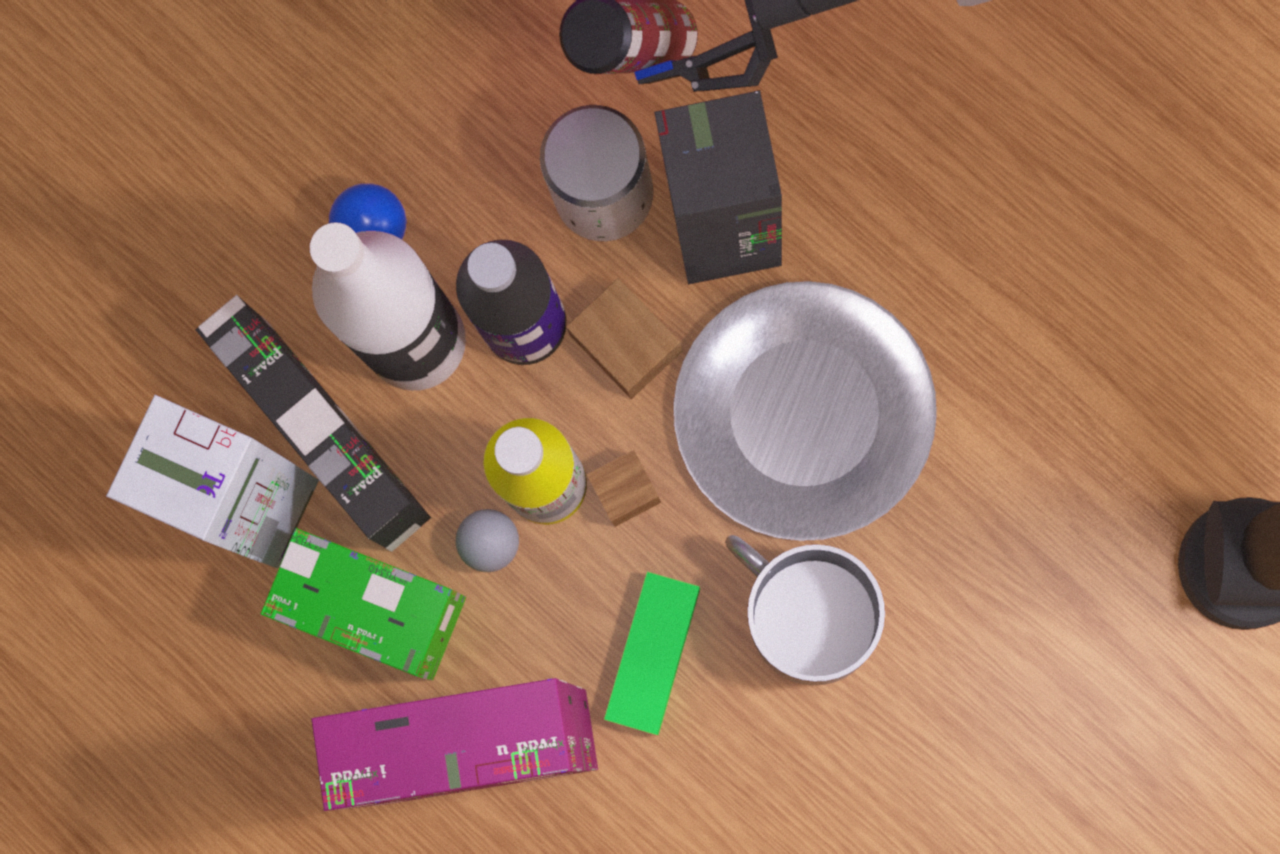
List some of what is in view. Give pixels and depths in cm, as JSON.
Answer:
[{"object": "block", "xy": [652, 653], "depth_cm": 157.9}, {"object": "box", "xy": [363, 605], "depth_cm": 154.4}]

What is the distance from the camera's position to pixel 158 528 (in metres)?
1.64

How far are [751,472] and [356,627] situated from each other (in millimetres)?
305

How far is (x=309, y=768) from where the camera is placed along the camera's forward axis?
160.6cm

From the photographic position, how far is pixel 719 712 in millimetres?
1594

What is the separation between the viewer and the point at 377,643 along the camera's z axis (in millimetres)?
1539

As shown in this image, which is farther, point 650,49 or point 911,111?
point 911,111

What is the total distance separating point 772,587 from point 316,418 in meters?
0.35

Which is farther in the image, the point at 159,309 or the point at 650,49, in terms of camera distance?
the point at 159,309

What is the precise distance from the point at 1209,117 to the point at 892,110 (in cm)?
23.2

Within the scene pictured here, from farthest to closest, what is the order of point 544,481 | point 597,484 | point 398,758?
point 597,484, point 544,481, point 398,758

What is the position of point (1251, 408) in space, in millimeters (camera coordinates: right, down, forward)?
(440, -13, 1603)

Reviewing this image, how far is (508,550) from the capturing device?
1585 millimetres

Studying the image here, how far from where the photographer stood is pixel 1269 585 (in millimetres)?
1452

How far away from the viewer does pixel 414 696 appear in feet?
5.28

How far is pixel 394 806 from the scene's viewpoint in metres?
1.60

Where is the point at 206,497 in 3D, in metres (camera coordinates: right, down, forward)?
(-0.277, 0.045, 1.422)

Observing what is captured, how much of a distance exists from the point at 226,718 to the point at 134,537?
0.15 m
